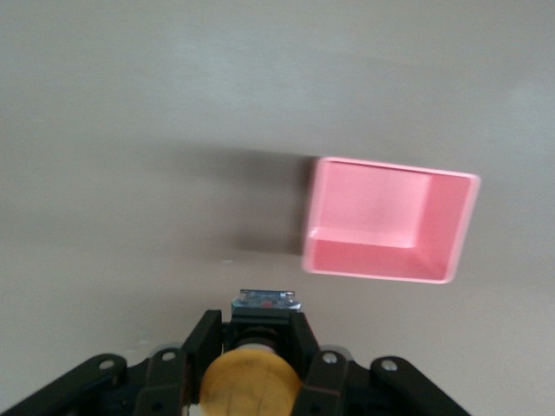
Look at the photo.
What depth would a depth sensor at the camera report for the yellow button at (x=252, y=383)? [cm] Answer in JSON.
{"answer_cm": 11.7}
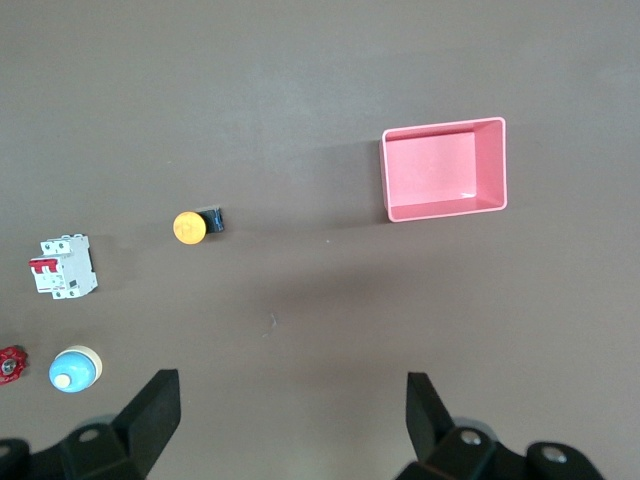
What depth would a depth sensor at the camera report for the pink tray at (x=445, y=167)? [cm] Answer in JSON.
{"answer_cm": 52.1}
